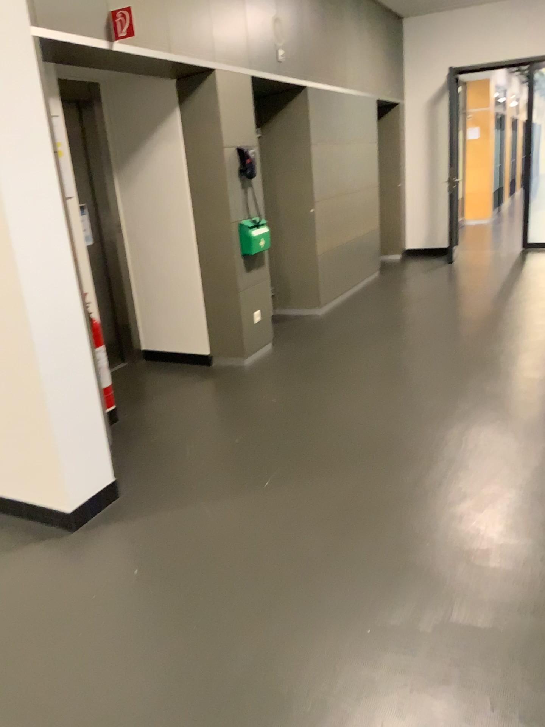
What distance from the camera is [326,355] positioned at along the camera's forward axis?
479 centimetres

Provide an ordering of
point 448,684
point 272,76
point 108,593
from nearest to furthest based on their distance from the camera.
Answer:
point 448,684 < point 108,593 < point 272,76

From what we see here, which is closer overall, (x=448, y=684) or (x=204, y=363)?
(x=448, y=684)

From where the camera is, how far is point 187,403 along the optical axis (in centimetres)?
404

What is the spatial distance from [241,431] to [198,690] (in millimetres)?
1855

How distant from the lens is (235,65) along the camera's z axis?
166 inches

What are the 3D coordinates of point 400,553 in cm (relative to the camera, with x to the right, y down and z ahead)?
(49, 76, 231)

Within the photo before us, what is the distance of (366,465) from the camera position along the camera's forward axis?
9.91 ft

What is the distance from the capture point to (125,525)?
2664mm

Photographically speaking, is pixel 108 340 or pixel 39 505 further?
pixel 108 340

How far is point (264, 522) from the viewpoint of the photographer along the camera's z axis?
2.60m

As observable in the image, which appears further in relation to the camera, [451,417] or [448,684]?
[451,417]

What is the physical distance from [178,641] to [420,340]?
11.6 feet

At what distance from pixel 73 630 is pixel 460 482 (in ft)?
5.71

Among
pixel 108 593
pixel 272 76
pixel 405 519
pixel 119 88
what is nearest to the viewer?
pixel 108 593

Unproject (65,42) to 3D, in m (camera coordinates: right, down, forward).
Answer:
(-0.98, -1.49, 2.88)

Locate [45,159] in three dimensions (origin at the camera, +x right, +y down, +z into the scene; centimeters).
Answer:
(-89, -78, 239)

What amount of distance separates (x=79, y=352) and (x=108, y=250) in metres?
2.28

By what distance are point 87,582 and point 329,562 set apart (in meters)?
0.92

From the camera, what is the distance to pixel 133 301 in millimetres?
4824

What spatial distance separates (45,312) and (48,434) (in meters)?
0.51

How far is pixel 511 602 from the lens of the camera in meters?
2.02

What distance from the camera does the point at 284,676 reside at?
180 centimetres
